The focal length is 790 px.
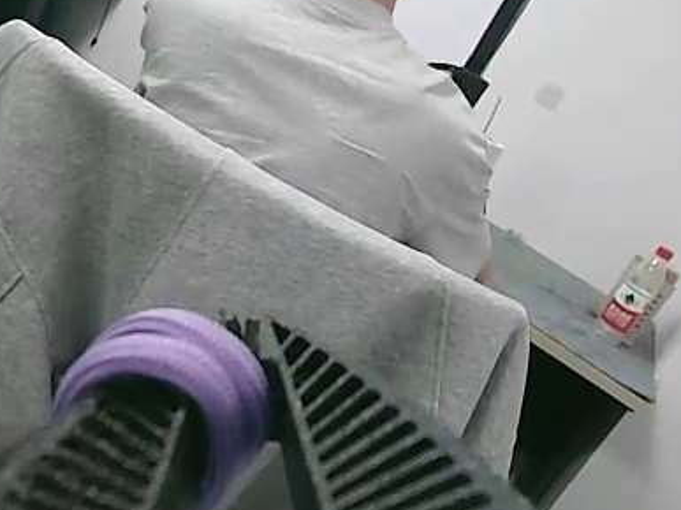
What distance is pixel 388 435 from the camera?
0.101 meters

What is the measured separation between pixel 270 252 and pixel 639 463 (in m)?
1.367

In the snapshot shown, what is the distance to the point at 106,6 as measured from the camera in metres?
2.532

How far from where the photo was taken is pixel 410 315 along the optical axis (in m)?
0.604

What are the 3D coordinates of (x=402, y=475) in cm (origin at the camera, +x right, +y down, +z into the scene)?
(0.7, 2.6, 9.5)

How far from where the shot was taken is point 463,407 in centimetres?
62.9

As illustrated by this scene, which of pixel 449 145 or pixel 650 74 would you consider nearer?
pixel 449 145

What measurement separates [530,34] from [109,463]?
2.050 metres

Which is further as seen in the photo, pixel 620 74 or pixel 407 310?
pixel 620 74

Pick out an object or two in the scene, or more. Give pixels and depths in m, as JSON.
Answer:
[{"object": "grey jacket", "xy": [11, 236], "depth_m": 0.570}]

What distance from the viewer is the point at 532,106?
2.005 metres

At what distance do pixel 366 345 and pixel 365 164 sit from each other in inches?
7.88

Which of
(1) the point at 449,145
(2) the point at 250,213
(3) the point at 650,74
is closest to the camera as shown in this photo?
(2) the point at 250,213

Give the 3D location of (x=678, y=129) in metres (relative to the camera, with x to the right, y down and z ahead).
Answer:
(0.796, -0.297, 1.875)

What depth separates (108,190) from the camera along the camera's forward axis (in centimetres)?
56.5

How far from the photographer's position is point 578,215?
6.506 ft

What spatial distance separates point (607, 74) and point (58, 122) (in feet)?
5.418

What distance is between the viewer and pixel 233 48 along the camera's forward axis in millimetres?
744
